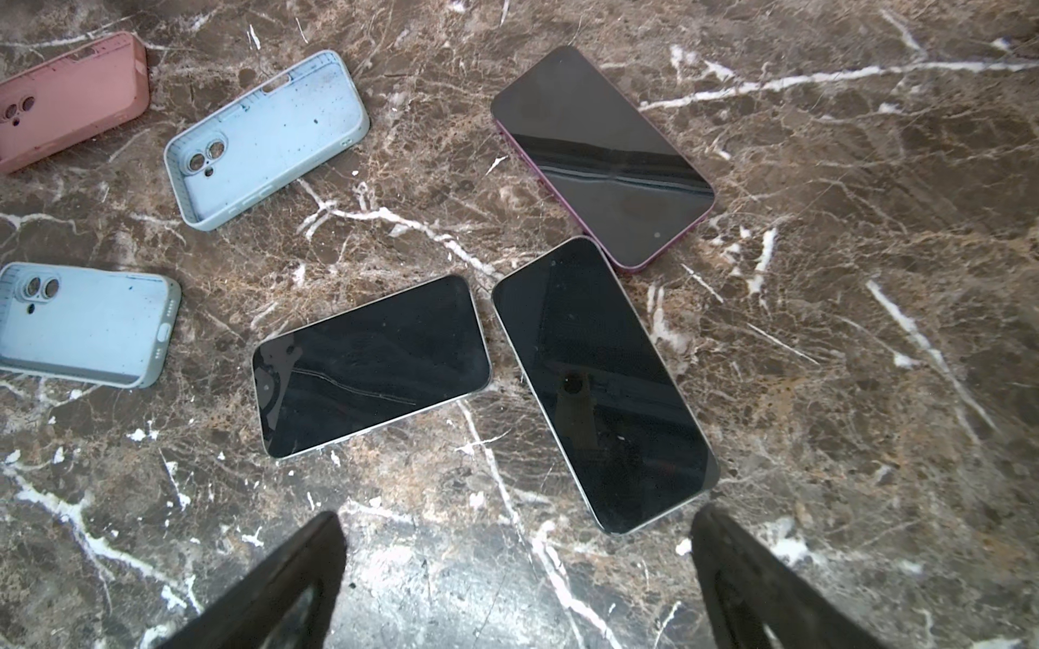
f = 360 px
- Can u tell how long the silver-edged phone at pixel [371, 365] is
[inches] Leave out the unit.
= 5.7
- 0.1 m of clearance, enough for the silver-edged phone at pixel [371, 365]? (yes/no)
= yes
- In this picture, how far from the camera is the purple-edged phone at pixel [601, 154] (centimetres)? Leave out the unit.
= 22.3
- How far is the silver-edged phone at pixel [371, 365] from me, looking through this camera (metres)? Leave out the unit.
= 0.223
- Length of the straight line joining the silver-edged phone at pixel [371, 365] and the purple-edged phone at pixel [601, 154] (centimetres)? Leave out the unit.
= 18.6
